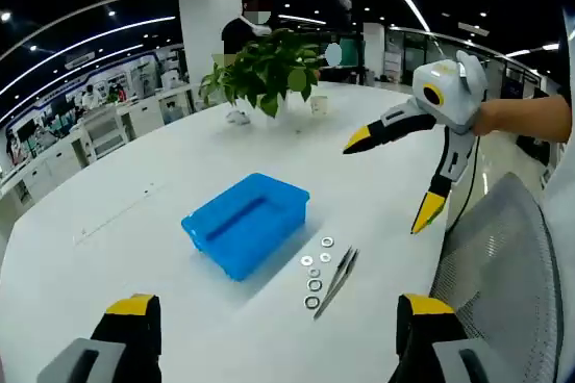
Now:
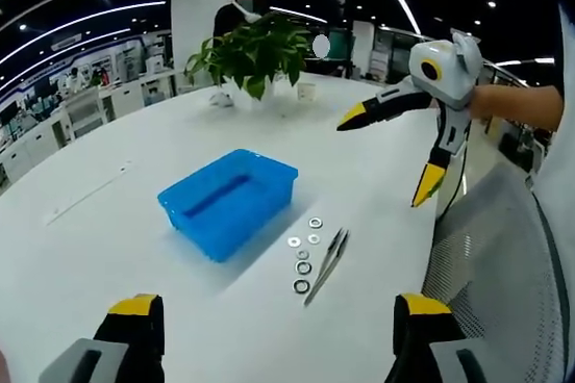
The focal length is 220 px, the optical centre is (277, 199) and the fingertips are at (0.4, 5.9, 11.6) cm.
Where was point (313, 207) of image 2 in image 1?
[325, 227]
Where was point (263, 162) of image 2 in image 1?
[277, 186]
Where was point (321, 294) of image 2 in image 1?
[330, 309]
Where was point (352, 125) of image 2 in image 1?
[358, 148]
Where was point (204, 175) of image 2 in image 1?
[224, 199]
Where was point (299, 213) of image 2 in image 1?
[312, 233]
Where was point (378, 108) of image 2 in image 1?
[383, 131]
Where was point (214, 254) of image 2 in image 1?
[234, 273]
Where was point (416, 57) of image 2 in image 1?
[418, 82]
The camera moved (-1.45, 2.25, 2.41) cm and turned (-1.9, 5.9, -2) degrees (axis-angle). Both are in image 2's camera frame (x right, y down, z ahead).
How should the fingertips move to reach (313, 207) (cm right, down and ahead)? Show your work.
Match in image 1: (325, 227)
Lens distortion: small
With the camera's turn undone = (325, 227) rotated by (1.9, -5.9, 2) degrees = (301, 220)
Shift in y = 220 − 207 = 13 px
Pixels from centre = 220 − 199 = 21 px
Depth = (focal length × move down − pixels from centre × move ahead) / shift = (220 × 2.25 − 21 × 2.41) / 13 = (495 − 50.61) / 13 = 444.39 / 13 = 34.2 cm
Right of the camera = (x − centre x) × depth / focal length = (313 − 277) × 34.2 / 220 = 5.6 cm
Down from the camera = (y − centre y) × depth / focal length = (207 − 199) × 34.2 / 220 = 1.2 cm
From the fingertips = (right, down, depth) − fingertips = (5.6, 1.2, 34.2) − (0.4, 5.9, 11.6) = (5.2, -4.7, 22.6) cm
Is that point where the fingertips would close? no
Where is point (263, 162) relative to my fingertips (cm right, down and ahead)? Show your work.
Match in image 1: (277, 186)
Lens distortion: small
With the camera's turn undone = (277, 186) rotated by (1.9, -5.9, 2) degrees = (255, 178)
Shift in y = 178 − 162 = 16 px
Pixels from centre = 178 − 199 = -21 px
Depth = (focal length × move down − pixels from centre × move ahead) / shift = (220 × 2.25 − (-21) × 2.41) / 16 = (495 − (-50.61)) / 16 = 545.61 / 16 = 34.1 cm
Right of the camera = (x − centre x) × depth / focal length = (263 − 277) × 34.1 / 220 = -2.2 cm
Down from the camera = (y − centre y) × depth / focal length = (162 − 199) × 34.1 / 220 = -5.7 cm
From the fingertips = (right, down, depth) − fingertips = (-2.2, -5.7, 34.1) − (0.4, 5.9, 11.6) = (-2.6, -11.6, 22.5) cm
Is that point where the fingertips would close? no
